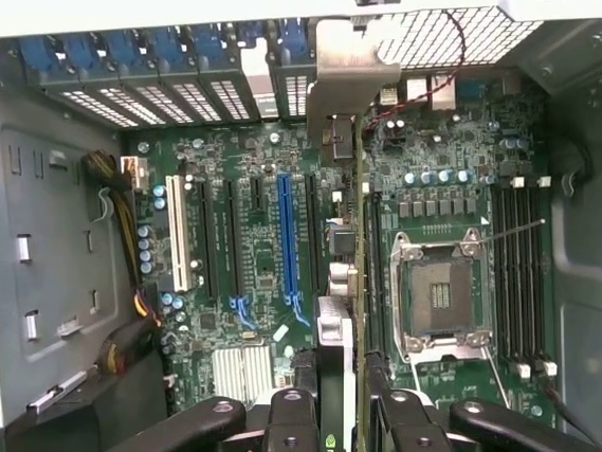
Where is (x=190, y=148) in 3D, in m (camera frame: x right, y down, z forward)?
(-0.085, -0.059, 0.325)

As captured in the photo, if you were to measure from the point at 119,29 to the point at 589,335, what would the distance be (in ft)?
1.118

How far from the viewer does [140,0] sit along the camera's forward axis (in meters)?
0.173

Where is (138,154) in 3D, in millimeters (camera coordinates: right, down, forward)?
(-125, -55, 326)

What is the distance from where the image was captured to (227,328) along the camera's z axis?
324 millimetres

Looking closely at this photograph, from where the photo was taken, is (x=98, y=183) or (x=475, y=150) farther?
(x=475, y=150)

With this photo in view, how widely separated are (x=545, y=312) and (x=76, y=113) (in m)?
0.368

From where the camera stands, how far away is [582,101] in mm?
277

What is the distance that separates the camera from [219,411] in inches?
3.79

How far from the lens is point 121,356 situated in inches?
10.08

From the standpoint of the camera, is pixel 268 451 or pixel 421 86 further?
pixel 421 86

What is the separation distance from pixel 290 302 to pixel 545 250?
0.205 m

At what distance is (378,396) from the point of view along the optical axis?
11.0cm

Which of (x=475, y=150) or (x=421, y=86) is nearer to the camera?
(x=421, y=86)

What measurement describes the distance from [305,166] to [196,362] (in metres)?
0.175

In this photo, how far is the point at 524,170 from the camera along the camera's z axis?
316 mm

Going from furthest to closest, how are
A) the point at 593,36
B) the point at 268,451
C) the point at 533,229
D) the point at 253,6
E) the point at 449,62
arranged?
the point at 533,229
the point at 449,62
the point at 593,36
the point at 253,6
the point at 268,451

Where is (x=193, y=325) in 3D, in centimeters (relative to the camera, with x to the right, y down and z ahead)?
(-8.4, 7.8, 32.4)

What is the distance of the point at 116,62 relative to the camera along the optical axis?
8.39 inches

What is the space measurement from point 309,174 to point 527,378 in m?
0.238

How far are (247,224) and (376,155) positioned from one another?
114 mm

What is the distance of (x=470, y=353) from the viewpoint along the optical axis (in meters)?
0.311

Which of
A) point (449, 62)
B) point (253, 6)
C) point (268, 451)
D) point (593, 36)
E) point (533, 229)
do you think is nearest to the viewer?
point (268, 451)
